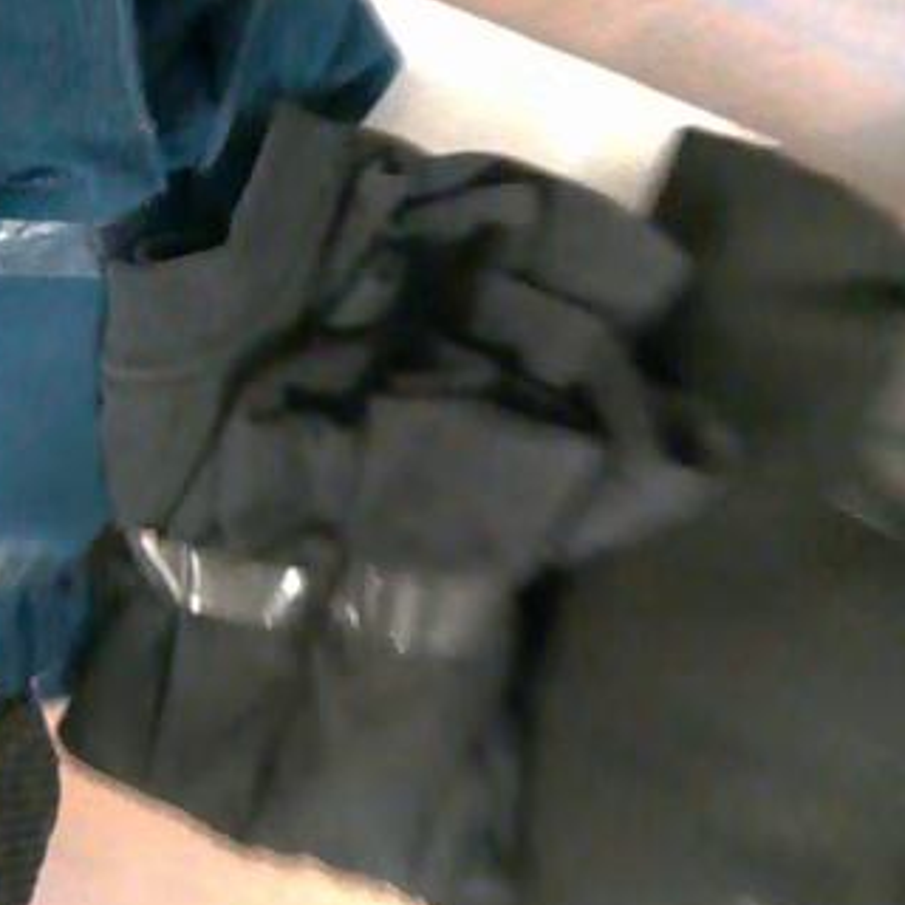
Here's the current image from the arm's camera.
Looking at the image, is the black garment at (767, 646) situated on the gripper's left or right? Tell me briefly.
For the black garment at (767, 646), it's right.

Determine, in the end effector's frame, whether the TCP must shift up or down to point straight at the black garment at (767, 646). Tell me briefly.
It's down.

